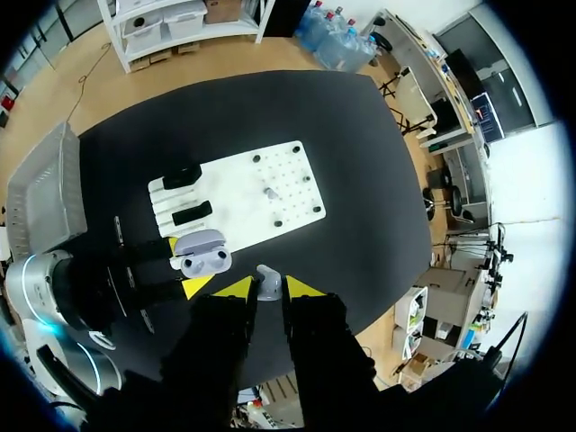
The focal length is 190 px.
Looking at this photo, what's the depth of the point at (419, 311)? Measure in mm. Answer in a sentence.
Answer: The point at (419, 311) appears at a camera distance of 1149 mm.
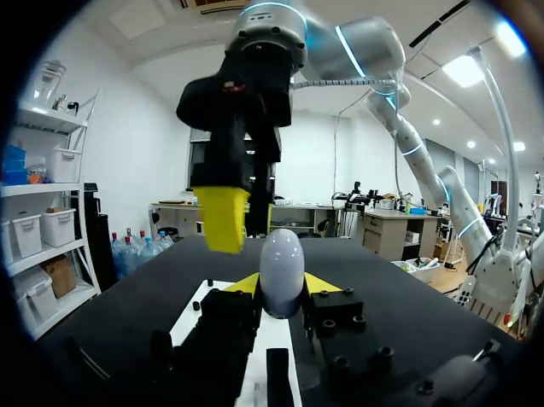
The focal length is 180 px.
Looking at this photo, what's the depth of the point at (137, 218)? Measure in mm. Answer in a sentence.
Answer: The point at (137, 218) appears at a camera distance of 1878 mm.
